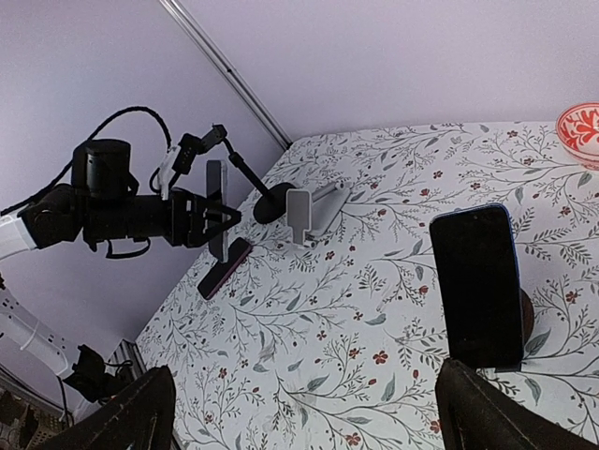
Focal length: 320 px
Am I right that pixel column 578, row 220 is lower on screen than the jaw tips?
No.
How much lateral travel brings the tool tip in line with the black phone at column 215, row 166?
My estimate is 12.5 cm to the left.
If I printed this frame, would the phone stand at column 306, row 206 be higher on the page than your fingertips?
Yes.
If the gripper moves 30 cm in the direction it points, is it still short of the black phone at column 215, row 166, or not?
Yes
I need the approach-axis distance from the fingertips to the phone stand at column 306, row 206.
41.9 cm forward.
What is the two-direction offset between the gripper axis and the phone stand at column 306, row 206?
You'd move 0.9 cm to the right and 10.8 cm down.
